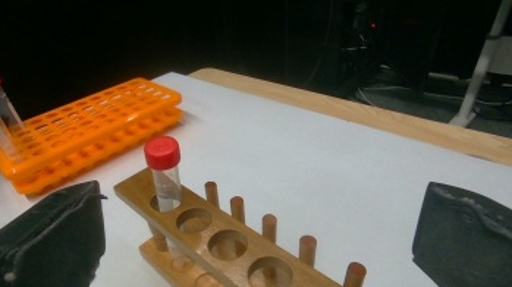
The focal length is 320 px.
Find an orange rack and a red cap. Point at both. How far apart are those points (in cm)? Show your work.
Orange rack: at (74, 136), depth ≈ 39.2 cm
Red cap: at (162, 151), depth ≈ 18.2 cm
Gap in the image plane ≈ 15.4 cm
Depth gap = 39.2 - 18.2 = 21.0 cm
Straight-line distance = sqrt(gap in the image plane^2 + depth gap^2) = sqrt(15.4^2 + 21.0^2) = 26.0 cm
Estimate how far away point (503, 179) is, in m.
0.316
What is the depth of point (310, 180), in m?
0.348
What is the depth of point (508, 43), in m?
1.289
